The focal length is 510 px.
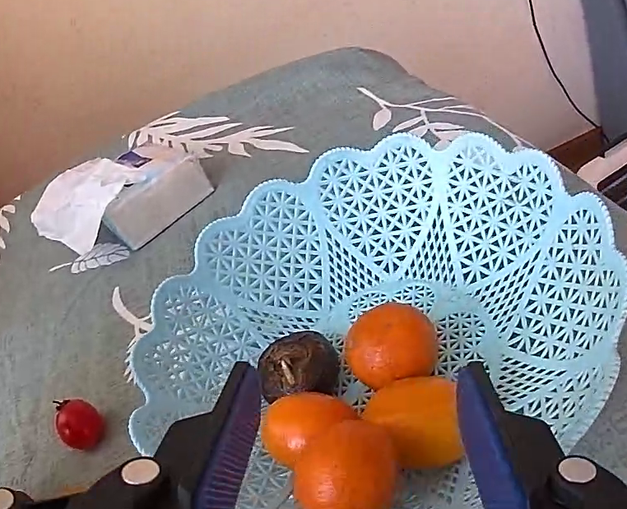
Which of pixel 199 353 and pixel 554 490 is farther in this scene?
pixel 199 353

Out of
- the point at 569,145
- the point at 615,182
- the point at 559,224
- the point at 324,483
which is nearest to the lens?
the point at 324,483

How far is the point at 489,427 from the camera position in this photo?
9.0 cm

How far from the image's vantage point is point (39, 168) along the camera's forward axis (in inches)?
43.67

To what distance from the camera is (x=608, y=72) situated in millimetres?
1260

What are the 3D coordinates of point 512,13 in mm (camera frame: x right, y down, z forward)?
(536, -666, 1205)

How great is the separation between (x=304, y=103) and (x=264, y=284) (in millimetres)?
298

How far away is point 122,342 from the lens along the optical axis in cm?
33.0

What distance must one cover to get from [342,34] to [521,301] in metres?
1.080

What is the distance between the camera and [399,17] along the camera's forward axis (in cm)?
115.2

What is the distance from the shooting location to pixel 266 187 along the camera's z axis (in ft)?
0.934

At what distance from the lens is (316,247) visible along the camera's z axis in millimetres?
289

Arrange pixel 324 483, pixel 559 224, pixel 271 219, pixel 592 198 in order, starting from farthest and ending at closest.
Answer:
pixel 271 219, pixel 559 224, pixel 592 198, pixel 324 483

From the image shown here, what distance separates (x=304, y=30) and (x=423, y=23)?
31.1 cm

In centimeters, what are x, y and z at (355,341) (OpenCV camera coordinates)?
(1.8, 3.7, 21.2)

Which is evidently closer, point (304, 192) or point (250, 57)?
point (304, 192)

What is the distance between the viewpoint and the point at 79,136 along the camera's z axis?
110.2cm

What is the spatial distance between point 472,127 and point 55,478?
1.239 feet

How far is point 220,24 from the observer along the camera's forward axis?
1.065 meters

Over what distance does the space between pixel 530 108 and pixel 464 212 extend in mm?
1312

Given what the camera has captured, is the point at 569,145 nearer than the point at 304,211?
No

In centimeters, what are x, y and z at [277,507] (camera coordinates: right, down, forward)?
(-1.5, 9.6, 17.6)

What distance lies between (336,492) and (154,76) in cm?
112.1
